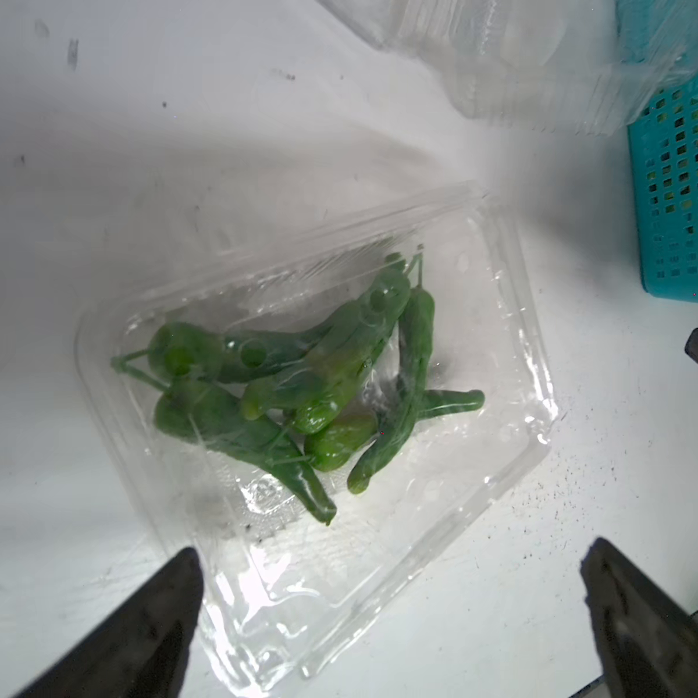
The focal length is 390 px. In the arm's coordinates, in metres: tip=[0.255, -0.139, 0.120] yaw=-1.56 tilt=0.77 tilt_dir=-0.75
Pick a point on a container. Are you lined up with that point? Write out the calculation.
Container: at (301, 580)
Going straight down, the gripper lands at: (278, 483)
Gap right in the picture ≈ 0.021 m
Gap up in the picture ≈ -0.053 m
Picture right, in the arm's axes = (cos(yaw), sin(yaw)) = (cos(-1.56), sin(-1.56)) = (0.011, -1.000)
Picture up, in the arm's axes = (-sin(yaw), cos(yaw)) = (1.000, 0.011)
Move = gap right * picture right + gap up * picture up = 0.021 * (0.011, -1.000) + (-0.053) * (1.000, 0.011) = (-0.053, -0.022) m
Target = tip + move = (0.255, -0.139) + (-0.053, -0.022) = (0.202, -0.161) m
Length of the move = sqrt((-0.053)^2 + (-0.022)^2) = 0.057 m
Lined up (within 0.02 m)? 0.057 >= 0.02, so no
